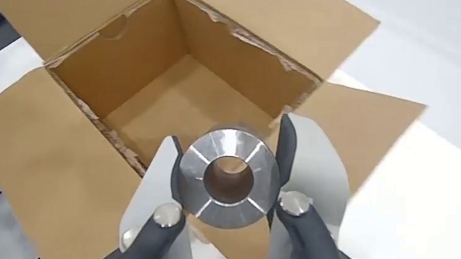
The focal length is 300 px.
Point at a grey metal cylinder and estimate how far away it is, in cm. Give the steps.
Position in the image: (228, 180)
Edge pixels: (229, 128), (229, 228)
Size in pixels = 228 - 128 = 100 px
True size ~ 3.5 cm
Distance from the camera = focal length * true size / size in pixels = 300 * 3.5 / 100 = 10.5 cm
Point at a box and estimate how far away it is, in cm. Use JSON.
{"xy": [145, 58], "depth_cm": 52.8}
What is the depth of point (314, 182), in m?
0.092
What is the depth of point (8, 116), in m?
0.352
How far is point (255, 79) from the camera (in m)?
0.474
